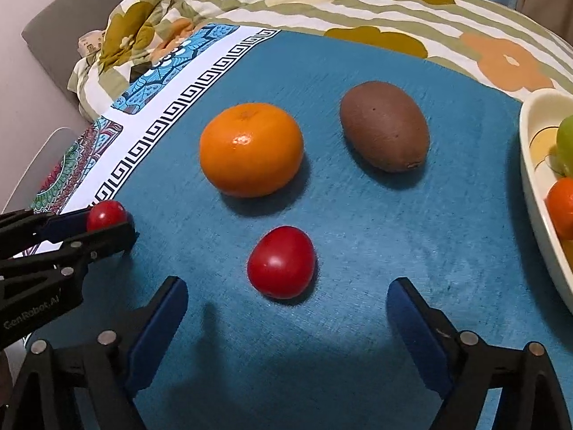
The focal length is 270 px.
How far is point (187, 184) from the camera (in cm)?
18.0
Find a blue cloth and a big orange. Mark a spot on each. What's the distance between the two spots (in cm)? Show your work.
Blue cloth: at (262, 389), depth ≈ 11.1 cm
Big orange: at (252, 143), depth ≈ 12.9 cm
Offset in the image plane ≈ 12.0 cm
Depth offset = 12.9 - 11.1 = 1.8 cm
Straight-line distance = √(offset in the image plane² + depth offset²) = √(12.0² + 1.8²) = 12.1 cm
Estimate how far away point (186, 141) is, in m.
0.201
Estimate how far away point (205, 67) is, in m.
0.251
